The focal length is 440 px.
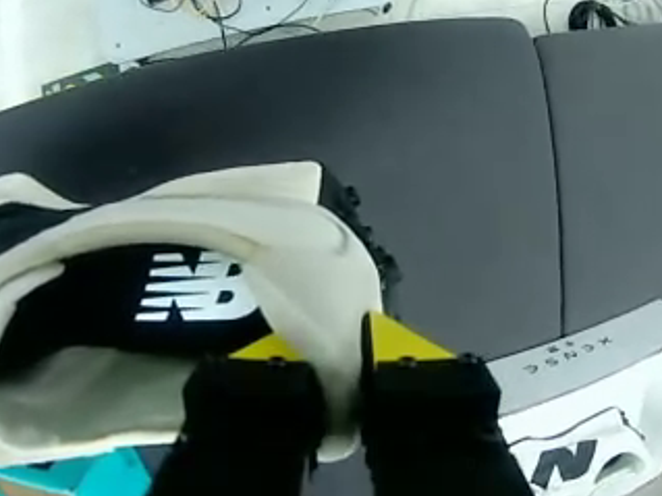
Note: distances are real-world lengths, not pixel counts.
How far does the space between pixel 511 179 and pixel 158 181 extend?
37.4 centimetres

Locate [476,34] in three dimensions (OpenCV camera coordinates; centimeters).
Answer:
(15.3, -21.7, 39.8)

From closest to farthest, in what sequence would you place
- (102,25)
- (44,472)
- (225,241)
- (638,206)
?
(225,241) → (44,472) → (638,206) → (102,25)

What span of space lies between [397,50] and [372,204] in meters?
0.158

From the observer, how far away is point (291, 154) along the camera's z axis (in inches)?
16.75

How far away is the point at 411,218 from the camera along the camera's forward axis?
0.447 m

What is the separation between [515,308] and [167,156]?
42.3 cm

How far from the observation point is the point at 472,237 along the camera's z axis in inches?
17.95

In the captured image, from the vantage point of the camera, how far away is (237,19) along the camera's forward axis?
965 millimetres

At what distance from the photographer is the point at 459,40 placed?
0.399 m

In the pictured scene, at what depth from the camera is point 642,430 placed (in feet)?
1.773

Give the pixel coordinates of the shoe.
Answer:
[102, 297]

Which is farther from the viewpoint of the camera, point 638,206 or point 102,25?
point 102,25

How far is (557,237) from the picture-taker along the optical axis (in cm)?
46.2

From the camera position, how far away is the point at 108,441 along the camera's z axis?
0.114m

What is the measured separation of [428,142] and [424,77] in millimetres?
66

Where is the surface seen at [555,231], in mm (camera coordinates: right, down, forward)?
(257, -10, 460)

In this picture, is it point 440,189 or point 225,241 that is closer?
point 225,241
